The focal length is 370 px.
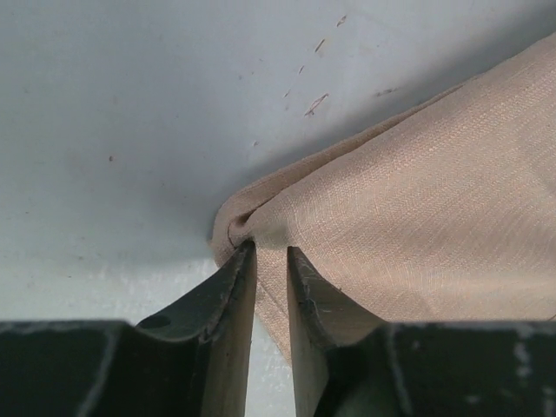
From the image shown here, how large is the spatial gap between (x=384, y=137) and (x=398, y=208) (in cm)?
3.7

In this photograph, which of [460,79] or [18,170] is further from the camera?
[460,79]

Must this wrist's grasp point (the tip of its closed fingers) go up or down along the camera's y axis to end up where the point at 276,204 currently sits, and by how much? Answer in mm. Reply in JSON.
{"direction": "up", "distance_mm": 20}

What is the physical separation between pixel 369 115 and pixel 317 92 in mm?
27

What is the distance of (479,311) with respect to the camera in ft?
0.799

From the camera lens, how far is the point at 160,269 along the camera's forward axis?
0.142 meters

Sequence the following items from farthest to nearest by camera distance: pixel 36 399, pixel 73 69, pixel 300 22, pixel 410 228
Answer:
pixel 410 228
pixel 300 22
pixel 73 69
pixel 36 399

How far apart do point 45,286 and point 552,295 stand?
31.9 cm

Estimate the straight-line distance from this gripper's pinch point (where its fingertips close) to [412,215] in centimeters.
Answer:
7.5

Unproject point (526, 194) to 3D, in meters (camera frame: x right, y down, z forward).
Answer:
(0.135, -0.008, 0.205)

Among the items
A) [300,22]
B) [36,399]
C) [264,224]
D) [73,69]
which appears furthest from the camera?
[264,224]

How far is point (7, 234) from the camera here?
0.115 metres

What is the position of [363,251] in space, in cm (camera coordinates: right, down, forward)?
(3.9, 2.0, 17.3)

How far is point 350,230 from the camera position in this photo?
16.3 cm

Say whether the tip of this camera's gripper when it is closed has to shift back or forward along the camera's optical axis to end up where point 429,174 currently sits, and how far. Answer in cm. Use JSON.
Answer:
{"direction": "forward", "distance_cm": 2.1}

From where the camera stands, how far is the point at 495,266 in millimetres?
220

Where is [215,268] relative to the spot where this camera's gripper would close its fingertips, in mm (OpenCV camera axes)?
(-21, 6, 3)

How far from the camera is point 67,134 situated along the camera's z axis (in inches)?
4.33

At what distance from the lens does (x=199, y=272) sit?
5.89 inches

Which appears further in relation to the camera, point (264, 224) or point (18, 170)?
point (264, 224)

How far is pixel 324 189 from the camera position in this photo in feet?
0.485

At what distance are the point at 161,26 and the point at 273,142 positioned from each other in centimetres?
5.3

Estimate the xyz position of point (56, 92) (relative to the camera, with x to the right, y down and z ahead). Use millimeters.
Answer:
(-63, -33, 104)

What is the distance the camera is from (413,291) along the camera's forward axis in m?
0.203

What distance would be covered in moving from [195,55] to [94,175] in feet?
0.163

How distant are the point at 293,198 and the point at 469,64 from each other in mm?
97

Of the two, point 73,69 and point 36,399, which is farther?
point 73,69
